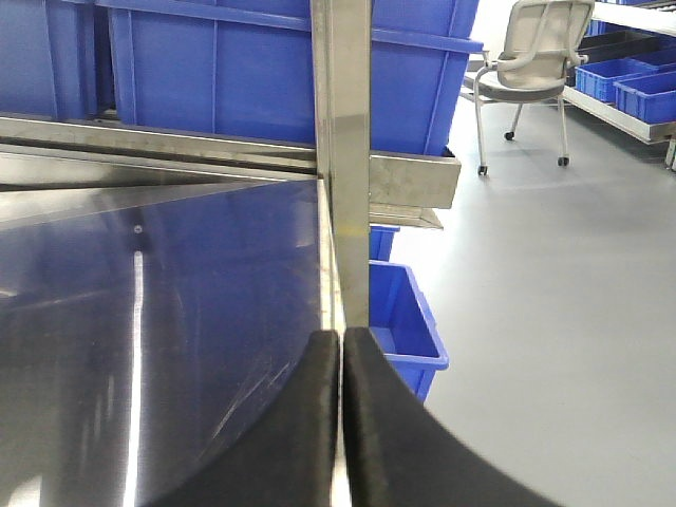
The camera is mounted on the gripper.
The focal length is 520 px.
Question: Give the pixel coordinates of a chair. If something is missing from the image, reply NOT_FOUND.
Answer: column 533, row 54

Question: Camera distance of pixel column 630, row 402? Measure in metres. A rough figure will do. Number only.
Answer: 1.3

